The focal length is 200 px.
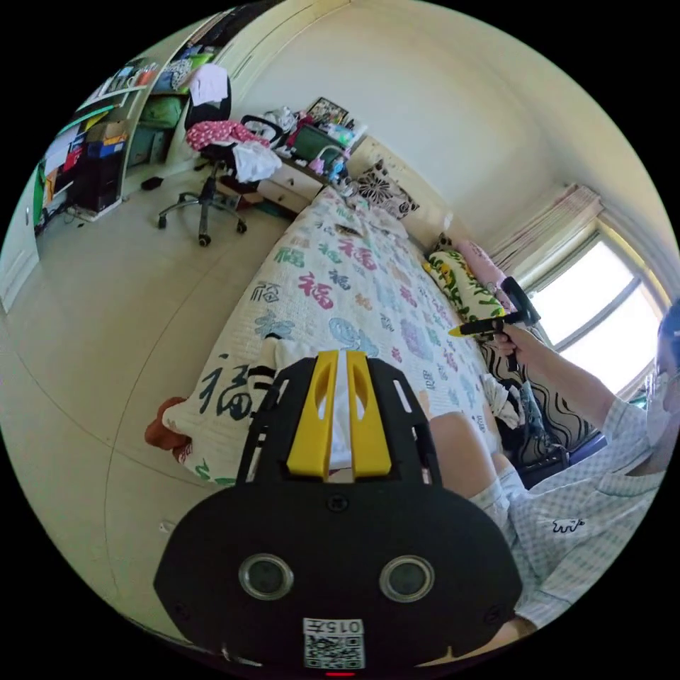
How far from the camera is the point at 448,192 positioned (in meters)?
1.518

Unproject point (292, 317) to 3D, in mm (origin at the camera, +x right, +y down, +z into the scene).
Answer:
(-114, -63, 429)

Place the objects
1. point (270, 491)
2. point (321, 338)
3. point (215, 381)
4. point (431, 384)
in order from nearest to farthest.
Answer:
point (270, 491) → point (215, 381) → point (321, 338) → point (431, 384)

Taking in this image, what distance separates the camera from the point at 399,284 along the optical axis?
94.7 cm

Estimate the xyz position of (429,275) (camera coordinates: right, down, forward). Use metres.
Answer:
(0.709, -0.589, 1.498)

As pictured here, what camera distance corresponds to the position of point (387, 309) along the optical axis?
724 mm

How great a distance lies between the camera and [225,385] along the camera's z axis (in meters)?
0.295

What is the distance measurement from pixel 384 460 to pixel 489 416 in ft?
3.794

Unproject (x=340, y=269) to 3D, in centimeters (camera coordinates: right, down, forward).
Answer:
(-1.3, -27.1, 67.3)

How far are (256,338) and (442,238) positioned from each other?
215.9cm

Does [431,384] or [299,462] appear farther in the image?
[431,384]

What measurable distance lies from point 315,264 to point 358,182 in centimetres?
136.6

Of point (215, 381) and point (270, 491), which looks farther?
point (215, 381)

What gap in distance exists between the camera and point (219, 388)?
0.953ft

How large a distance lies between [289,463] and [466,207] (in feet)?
8.473

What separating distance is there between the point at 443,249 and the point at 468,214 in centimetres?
60.5

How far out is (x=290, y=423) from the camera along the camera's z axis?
7.5cm

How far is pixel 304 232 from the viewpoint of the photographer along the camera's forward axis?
2.223ft

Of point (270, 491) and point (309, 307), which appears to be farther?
point (309, 307)

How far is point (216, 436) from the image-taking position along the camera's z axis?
27.0 cm

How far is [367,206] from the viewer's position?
1384 mm

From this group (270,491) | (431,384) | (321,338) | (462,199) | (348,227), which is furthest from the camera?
(462,199)

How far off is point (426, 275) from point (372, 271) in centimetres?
84.1
